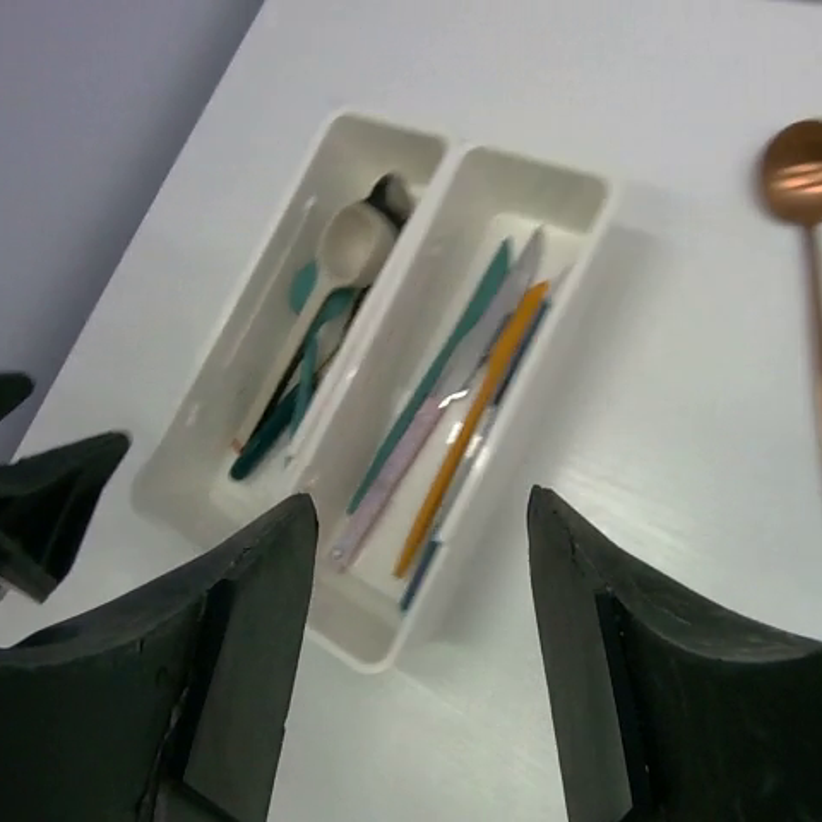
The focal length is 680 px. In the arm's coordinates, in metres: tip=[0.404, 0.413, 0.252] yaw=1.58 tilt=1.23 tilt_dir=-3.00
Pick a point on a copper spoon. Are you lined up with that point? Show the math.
Copper spoon: at (809, 175)
Spot straight below the gripper: (588, 584)
Offset right in the image ≈ 0.132 m
Offset up in the image ≈ 0.193 m
Image right, in the arm's axes = (cos(yaw), sin(yaw)) = (cos(1.58), sin(1.58)) = (-0.009, 1.000)
Image up, in the arm's axes = (-sin(yaw), cos(yaw)) = (-1.000, -0.009)
Move = offset right × image right + offset up × image up = 0.132 × (-0.009, 1.000) + 0.193 × (-1.000, -0.009) = (-0.194, 0.130) m
New position = tip + move = (0.404, 0.413) + (-0.194, 0.130) = (0.210, 0.543) m
Distance to move = √((-0.194)² + 0.130²) = 0.234 m
Lined up (within 0.02 m)? 0.234 ≥ 0.02, so no
